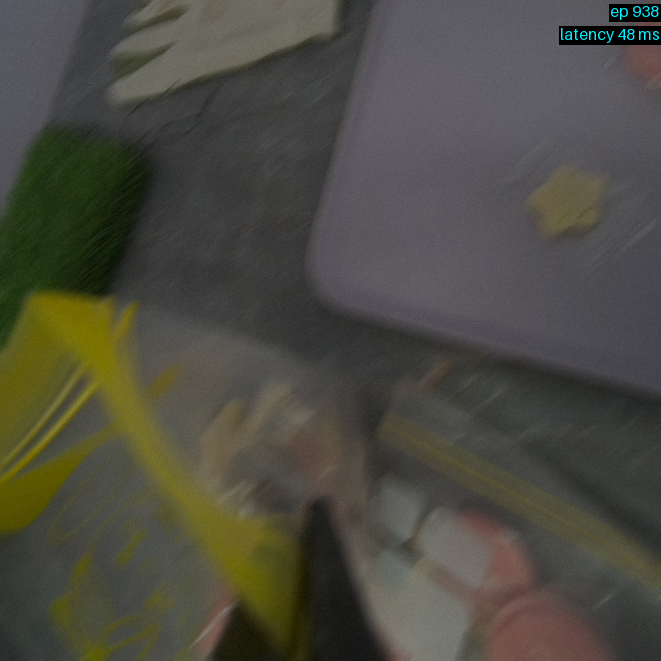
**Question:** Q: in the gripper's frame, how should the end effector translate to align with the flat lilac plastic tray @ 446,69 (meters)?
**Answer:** 0.088 m to the right; 0.075 m up

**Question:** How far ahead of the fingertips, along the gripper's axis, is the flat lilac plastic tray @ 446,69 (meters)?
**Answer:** 0.222 m

